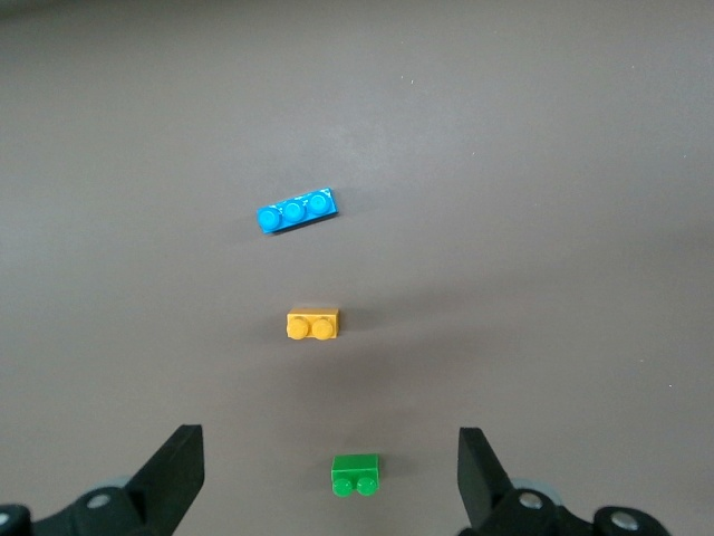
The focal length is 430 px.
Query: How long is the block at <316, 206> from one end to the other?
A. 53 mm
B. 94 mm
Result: B
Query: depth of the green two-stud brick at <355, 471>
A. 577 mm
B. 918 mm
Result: A
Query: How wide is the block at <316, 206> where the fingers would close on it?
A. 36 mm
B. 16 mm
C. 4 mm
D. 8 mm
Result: A
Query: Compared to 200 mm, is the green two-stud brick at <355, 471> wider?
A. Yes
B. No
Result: B
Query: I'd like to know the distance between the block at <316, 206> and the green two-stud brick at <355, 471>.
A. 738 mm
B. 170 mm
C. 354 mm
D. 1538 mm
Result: C
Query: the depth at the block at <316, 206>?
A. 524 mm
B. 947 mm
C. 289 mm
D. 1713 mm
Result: A
